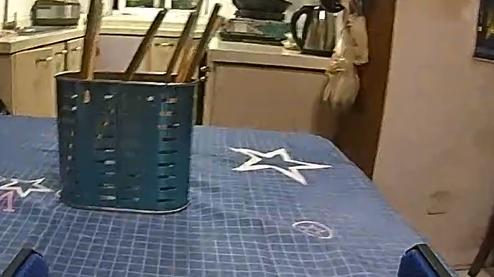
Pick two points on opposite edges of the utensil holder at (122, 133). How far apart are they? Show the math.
Actual size ≈ 14.0 cm
Opposite edges: (58, 141), (190, 143)
Size in the image = √((190 - 58)² + (143 - 141)²) = 132 px
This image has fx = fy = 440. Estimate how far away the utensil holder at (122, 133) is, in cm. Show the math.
Distance = focal length × actual size / size in the image = 440 × 14.0 / 132 = 46.7 cm
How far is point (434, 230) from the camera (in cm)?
155.3
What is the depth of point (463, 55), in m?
1.383
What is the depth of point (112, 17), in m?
3.319
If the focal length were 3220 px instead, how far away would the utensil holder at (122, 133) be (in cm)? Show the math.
Distance = focal length × actual size / size in the image = 3220 × 14.0 / 132 = 341.5 cm
